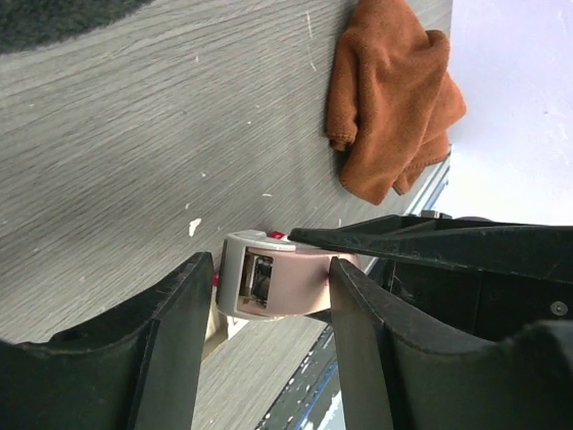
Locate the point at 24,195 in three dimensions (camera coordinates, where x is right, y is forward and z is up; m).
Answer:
(-0.090, 0.134, 0.007)

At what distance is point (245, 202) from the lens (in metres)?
0.241

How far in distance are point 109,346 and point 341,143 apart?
272 mm

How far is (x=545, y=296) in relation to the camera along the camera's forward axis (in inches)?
6.52

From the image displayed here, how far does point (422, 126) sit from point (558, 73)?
14.26 inches

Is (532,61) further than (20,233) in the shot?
Yes

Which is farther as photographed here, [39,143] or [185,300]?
[39,143]

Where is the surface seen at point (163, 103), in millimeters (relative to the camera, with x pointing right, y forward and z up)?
(-54, 176, 49)

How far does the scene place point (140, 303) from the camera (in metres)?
0.093

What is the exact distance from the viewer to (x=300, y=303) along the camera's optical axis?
0.459ft

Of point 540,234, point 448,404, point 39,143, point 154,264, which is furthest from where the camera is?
point 154,264

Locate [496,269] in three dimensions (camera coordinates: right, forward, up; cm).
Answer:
(8.3, 16.0, -2.1)

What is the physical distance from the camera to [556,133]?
1.928ft

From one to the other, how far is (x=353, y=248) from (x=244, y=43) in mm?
125

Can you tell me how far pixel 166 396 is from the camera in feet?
0.283

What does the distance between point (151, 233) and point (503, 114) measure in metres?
0.599

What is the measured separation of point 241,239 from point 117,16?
76 millimetres

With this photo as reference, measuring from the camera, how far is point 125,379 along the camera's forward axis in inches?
2.41

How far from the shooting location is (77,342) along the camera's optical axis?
64 millimetres

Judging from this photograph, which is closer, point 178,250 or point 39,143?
point 39,143

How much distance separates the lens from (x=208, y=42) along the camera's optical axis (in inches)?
7.51

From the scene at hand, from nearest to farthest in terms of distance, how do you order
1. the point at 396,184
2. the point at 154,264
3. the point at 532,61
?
the point at 154,264
the point at 396,184
the point at 532,61

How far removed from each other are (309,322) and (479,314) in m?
0.190
